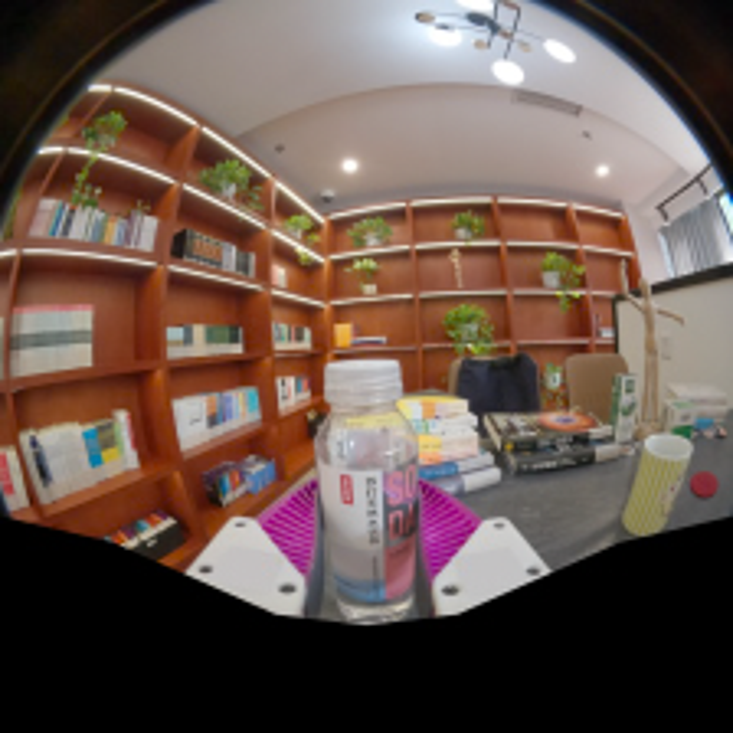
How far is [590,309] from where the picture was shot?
1917 millimetres

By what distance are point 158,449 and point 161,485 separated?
0.753ft

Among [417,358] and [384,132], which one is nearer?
[384,132]

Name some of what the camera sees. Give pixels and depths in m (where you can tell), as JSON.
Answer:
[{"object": "yellowish cylindrical cup", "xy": [659, 482]}, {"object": "counter", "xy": [564, 499], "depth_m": 0.267}, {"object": "clear plastic water bottle", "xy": [368, 459]}]

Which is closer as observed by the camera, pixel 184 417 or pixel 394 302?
pixel 184 417

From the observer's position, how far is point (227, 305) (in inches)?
69.12

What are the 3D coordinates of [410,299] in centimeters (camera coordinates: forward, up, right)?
(253.1, 59.4, 38.3)

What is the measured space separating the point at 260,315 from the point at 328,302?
34.75 inches

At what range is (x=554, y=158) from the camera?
4.660 feet

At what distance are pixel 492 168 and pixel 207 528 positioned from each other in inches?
128.70

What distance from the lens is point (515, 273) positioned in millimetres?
2230

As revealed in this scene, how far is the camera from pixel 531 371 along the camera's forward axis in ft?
3.068

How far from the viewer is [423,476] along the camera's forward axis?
0.357 meters

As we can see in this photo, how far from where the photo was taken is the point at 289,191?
1970mm

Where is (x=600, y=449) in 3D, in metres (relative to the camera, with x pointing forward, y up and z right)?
(0.326, -0.137, 0.374)

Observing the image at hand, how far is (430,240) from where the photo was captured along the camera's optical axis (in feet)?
7.983

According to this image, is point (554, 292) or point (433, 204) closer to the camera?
point (554, 292)

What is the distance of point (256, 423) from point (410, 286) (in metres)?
1.747
